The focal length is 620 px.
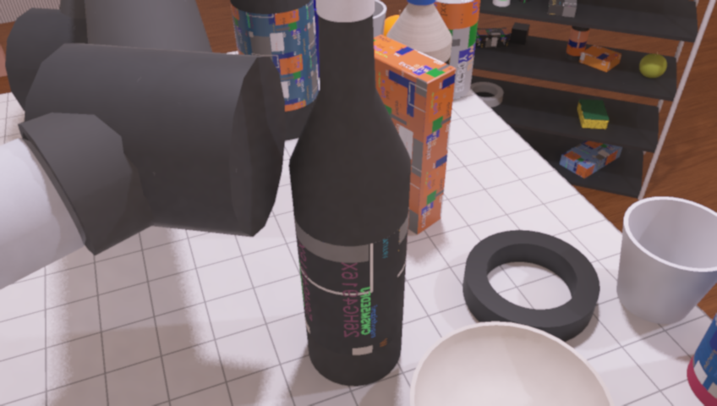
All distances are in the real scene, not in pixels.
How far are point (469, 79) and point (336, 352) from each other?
453 mm

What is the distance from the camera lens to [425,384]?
0.450m

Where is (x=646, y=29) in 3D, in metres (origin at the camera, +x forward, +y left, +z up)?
(1.500, -0.694, 0.419)

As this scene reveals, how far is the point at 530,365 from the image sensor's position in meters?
0.473

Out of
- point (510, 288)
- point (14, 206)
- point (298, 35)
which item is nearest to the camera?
point (14, 206)

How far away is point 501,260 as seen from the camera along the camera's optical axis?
569 millimetres

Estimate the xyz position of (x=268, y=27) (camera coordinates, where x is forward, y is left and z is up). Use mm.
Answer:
(639, 92, 180)

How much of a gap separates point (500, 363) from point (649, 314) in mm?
140

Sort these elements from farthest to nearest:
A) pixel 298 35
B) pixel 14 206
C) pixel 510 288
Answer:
pixel 298 35
pixel 510 288
pixel 14 206

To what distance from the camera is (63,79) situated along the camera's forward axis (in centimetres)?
33.9

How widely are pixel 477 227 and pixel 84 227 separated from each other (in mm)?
387

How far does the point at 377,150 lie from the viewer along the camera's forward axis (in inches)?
13.91

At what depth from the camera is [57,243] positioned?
32.6 centimetres

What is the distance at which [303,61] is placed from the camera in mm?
679

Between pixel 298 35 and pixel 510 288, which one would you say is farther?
pixel 298 35

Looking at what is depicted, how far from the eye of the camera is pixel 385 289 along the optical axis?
16.39 inches

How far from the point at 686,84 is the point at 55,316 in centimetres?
231.4

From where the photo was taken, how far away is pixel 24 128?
32.4 centimetres

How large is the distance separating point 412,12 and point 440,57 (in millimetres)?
54

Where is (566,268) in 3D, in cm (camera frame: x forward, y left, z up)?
(54.7, -18.3, -5.8)

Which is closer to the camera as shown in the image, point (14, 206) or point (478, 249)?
point (14, 206)

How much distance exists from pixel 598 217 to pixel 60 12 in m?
0.553
